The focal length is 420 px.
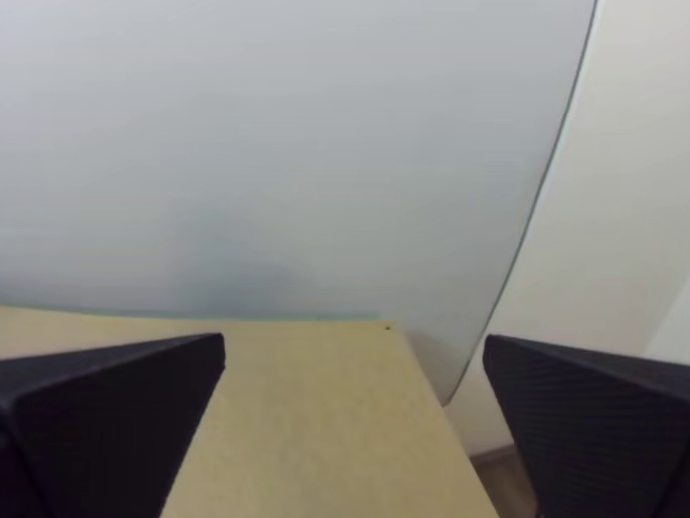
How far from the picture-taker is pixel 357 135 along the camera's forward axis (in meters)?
0.571

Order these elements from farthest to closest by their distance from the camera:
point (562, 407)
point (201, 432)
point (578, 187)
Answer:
point (578, 187) > point (201, 432) > point (562, 407)

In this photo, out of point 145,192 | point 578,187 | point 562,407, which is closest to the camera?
point 562,407

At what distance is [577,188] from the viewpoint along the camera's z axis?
741 mm

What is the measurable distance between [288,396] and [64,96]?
0.474 meters

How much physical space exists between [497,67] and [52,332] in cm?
75.5

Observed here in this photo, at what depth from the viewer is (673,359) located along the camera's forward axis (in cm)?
118.9

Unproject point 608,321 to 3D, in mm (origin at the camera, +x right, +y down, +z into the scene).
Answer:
(775, 195, 1069)

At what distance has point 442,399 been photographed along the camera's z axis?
99.3 cm

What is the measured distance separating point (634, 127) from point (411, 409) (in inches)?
28.22

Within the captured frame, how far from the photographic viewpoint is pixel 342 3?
46.2 centimetres

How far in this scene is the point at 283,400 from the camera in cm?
48.8

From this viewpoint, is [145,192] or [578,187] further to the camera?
[578,187]

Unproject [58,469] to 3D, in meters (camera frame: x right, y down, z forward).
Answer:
(-0.043, 0.032, 0.047)

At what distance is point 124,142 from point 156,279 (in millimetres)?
217

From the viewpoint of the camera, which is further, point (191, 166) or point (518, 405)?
point (191, 166)

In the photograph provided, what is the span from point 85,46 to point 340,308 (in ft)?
1.871

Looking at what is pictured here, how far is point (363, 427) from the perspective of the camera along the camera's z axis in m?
0.474

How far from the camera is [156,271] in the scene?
0.593 m

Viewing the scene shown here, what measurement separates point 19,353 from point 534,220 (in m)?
0.881

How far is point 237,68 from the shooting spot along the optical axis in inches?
18.72

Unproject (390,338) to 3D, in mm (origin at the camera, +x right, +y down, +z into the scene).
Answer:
(67, 120, 622)

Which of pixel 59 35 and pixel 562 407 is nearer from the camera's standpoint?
pixel 562 407
